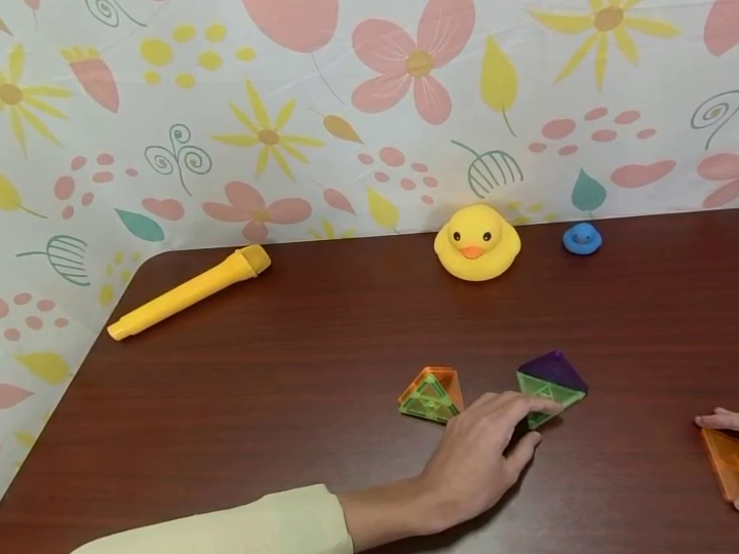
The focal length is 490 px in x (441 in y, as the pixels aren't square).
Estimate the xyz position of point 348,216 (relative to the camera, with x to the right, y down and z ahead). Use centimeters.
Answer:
(-2.9, -9.5, 68.8)

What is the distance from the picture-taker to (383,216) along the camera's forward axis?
26.95 inches

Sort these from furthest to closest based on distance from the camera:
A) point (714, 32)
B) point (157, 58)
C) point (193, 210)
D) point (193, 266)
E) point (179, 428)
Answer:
point (193, 266) → point (193, 210) → point (179, 428) → point (157, 58) → point (714, 32)

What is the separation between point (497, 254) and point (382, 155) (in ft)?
0.630

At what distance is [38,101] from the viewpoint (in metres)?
0.581

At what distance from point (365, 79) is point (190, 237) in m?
0.416

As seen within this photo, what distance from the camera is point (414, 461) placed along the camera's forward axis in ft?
1.573

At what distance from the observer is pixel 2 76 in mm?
545

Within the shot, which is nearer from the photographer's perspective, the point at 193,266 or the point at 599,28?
the point at 599,28

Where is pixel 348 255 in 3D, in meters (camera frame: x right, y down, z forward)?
(-0.031, -0.036, 0.725)

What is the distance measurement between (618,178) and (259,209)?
469 millimetres

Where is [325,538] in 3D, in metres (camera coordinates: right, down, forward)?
(-0.032, 0.212, 0.354)

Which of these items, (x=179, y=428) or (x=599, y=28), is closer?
(x=599, y=28)

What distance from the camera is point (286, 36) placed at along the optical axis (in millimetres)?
464

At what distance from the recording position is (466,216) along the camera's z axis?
58.7cm

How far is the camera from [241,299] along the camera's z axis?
69.1 centimetres

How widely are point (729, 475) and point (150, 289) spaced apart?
29.59 inches

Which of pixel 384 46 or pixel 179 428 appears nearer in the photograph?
pixel 384 46

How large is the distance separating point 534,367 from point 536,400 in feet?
0.232

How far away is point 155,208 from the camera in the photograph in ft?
2.385

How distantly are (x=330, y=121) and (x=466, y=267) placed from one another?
0.811ft

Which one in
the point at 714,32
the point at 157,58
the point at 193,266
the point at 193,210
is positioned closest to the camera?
the point at 714,32

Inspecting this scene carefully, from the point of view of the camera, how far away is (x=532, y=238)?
671mm
